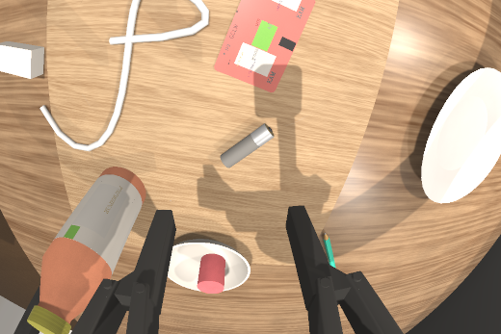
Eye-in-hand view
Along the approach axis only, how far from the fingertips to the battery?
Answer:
It's 8.5 cm.
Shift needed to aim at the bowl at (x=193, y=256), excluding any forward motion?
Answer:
The move is 4.5 cm to the left and 16.4 cm down.
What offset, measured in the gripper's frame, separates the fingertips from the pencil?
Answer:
Shift 12.8 cm to the right, 15.3 cm down and 8.6 cm forward.
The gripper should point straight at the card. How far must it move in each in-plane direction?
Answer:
2.8 cm to the right and 9.5 cm up, roughly.
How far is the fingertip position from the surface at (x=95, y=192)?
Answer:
Looks like 13.8 cm.
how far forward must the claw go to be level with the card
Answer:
9.8 cm in the pointing direction.
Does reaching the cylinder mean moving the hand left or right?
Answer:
The cylinder? left.
